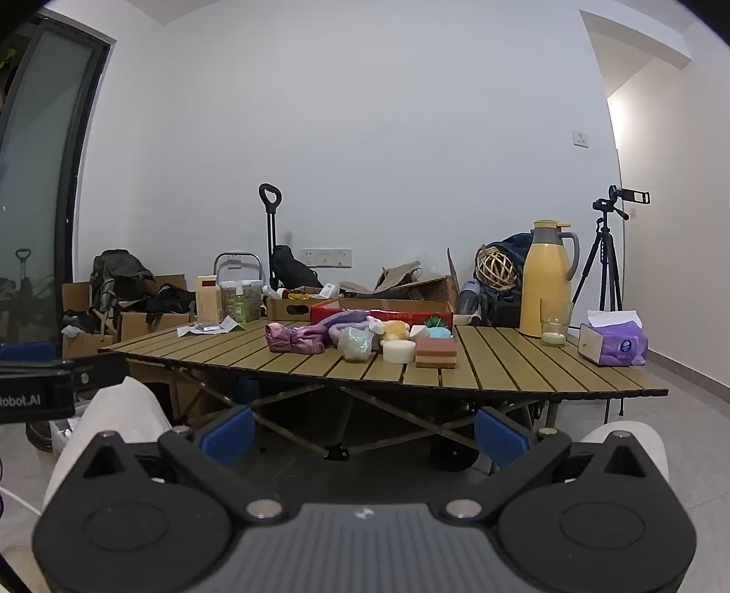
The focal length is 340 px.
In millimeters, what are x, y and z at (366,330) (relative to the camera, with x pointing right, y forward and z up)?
(1, 641, -1)

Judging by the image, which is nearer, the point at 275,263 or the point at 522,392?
the point at 522,392

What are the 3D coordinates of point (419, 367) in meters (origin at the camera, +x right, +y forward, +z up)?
(0.088, 0.558, -0.062)

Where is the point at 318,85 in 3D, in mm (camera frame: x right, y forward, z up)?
(-244, 1402, 1252)

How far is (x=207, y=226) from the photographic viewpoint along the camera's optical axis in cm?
162.5

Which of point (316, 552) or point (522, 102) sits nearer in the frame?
point (316, 552)

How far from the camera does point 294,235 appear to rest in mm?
1569

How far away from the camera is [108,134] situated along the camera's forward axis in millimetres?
1385

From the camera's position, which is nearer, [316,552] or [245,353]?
[316,552]

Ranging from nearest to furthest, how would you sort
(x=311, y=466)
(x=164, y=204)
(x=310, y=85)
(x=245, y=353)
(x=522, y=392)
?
1. (x=522, y=392)
2. (x=245, y=353)
3. (x=311, y=466)
4. (x=310, y=85)
5. (x=164, y=204)

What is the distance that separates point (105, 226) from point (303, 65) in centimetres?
148.6

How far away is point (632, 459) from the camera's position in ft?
0.208

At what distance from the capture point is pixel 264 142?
4.923ft

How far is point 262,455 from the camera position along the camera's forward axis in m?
1.115

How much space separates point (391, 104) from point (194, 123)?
114.1 cm

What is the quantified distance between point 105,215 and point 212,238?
813mm

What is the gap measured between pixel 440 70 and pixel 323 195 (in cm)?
89.9

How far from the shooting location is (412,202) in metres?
1.450

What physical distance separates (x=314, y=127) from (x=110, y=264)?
4.301ft

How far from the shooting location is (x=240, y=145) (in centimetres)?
152.0

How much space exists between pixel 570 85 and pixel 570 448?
1.990 meters

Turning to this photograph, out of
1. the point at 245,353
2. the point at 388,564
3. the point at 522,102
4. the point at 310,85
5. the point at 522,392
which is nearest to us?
the point at 388,564

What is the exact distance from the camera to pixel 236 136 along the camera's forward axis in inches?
59.55
